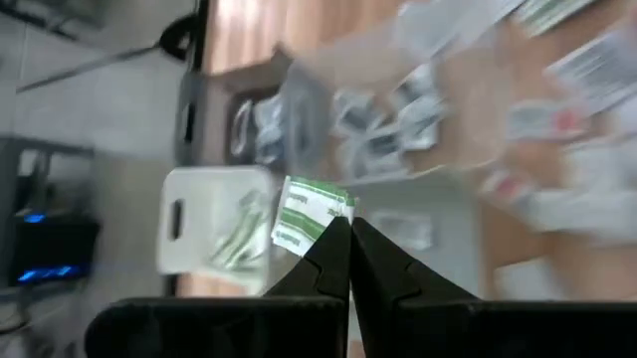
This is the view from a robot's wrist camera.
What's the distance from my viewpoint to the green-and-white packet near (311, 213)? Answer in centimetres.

11.6

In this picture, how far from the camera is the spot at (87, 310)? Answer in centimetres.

238.9

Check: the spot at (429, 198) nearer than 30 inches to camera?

yes

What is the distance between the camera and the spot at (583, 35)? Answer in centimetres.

26.9

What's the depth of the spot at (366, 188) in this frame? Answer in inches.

14.1

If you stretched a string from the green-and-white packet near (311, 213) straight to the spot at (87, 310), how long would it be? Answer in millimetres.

3023

